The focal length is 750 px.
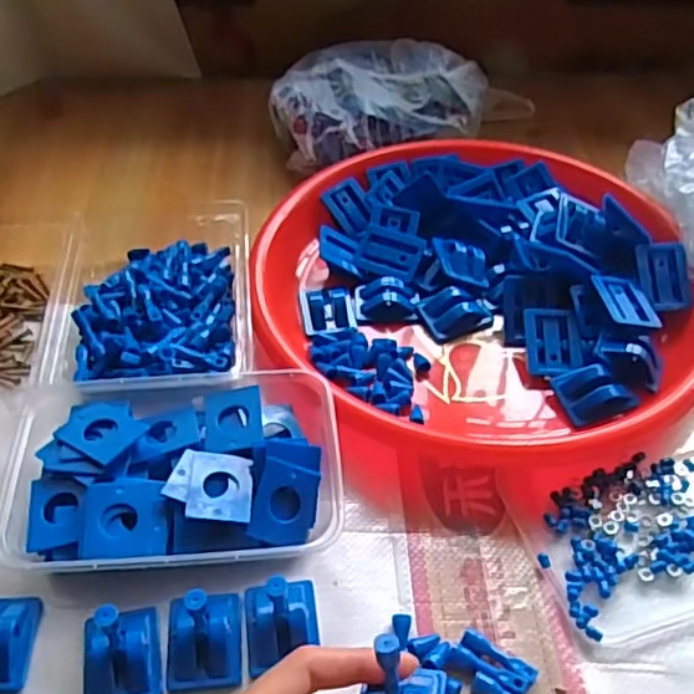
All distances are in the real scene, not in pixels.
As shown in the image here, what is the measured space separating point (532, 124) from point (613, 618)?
1.531ft

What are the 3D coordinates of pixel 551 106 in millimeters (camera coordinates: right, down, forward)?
(193, -227, 718)

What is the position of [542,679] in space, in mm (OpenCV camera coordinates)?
(90, 153, 338)

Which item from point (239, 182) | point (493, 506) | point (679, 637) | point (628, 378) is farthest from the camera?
point (239, 182)

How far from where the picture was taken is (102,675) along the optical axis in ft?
1.082

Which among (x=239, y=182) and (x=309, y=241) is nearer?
(x=309, y=241)

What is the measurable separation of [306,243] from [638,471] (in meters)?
0.272

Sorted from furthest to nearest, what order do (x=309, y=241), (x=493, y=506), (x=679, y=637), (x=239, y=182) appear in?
(x=239, y=182) → (x=309, y=241) → (x=493, y=506) → (x=679, y=637)

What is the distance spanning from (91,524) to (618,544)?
266 mm

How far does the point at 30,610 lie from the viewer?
0.358m

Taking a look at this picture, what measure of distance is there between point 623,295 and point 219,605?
1.019 ft

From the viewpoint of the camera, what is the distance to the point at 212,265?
520 millimetres

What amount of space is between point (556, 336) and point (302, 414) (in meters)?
0.170

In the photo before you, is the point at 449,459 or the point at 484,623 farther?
the point at 449,459

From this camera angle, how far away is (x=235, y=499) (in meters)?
0.375

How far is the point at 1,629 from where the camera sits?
0.339 metres

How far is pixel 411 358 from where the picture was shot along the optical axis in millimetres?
476

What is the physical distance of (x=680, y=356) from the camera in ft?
1.527

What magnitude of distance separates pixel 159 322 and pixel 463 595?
0.245 meters

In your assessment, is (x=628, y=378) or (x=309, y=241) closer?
(x=628, y=378)

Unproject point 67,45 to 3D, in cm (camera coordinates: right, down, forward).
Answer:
(-25.5, -27.5, 70.0)

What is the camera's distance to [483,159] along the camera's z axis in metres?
0.580

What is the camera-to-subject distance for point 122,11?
686 mm
